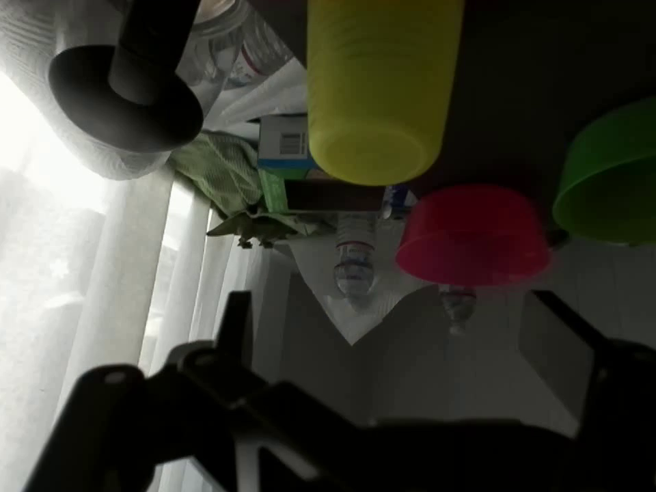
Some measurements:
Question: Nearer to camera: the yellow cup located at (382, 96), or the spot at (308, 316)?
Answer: the yellow cup located at (382, 96)

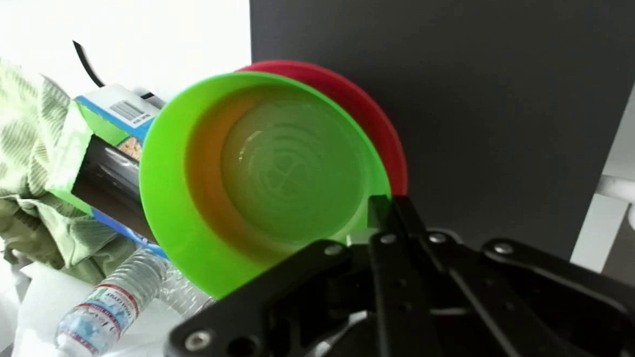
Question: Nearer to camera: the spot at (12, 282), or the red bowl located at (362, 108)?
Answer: the red bowl located at (362, 108)

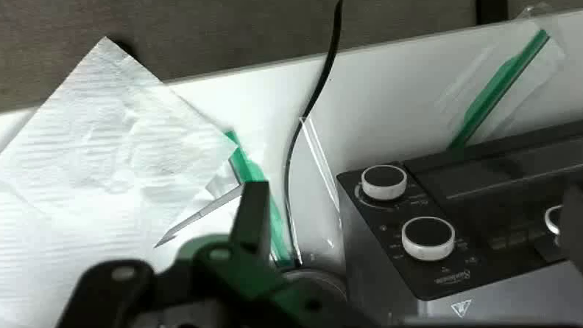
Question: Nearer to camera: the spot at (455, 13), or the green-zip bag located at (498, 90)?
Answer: the green-zip bag located at (498, 90)

